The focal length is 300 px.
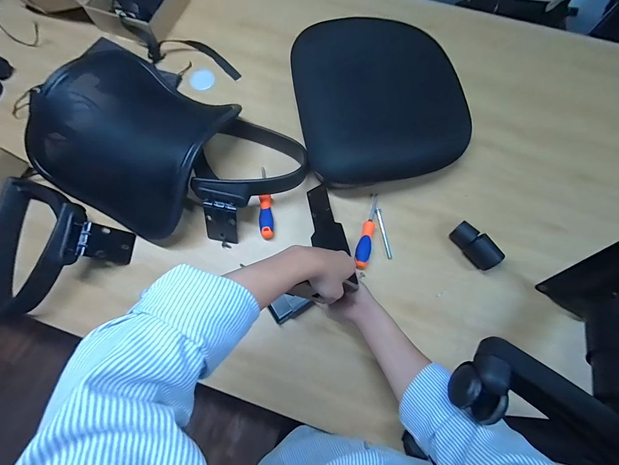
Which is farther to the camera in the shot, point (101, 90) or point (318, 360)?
point (101, 90)

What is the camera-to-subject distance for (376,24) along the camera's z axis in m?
0.815

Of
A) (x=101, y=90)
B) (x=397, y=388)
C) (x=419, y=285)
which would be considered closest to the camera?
(x=397, y=388)

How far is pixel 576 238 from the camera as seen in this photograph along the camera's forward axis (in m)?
0.715

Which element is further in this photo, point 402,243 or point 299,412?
point 402,243

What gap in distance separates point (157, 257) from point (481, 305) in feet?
2.424

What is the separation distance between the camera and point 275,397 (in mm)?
612

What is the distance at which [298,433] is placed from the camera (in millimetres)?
565

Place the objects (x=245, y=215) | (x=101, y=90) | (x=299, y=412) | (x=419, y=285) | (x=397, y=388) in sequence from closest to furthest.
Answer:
1. (x=397, y=388)
2. (x=299, y=412)
3. (x=419, y=285)
4. (x=245, y=215)
5. (x=101, y=90)

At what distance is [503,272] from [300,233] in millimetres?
475

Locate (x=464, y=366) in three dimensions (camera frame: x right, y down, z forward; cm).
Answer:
(18.3, 15.8, 35.4)

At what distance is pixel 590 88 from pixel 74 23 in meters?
1.521

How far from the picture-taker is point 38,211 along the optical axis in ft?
2.401

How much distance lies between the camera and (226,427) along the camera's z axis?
4.166ft

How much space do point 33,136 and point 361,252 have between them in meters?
0.827

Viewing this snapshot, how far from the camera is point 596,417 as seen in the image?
352mm

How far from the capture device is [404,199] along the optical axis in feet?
2.433

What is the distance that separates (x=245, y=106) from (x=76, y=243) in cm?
53.7

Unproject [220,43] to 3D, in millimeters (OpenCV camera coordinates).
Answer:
(-263, -557, 897)

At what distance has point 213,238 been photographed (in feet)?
2.283

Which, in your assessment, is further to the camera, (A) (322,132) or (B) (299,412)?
(A) (322,132)

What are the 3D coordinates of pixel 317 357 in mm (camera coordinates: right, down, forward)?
(18, 266, 638)

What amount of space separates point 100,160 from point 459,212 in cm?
89.1
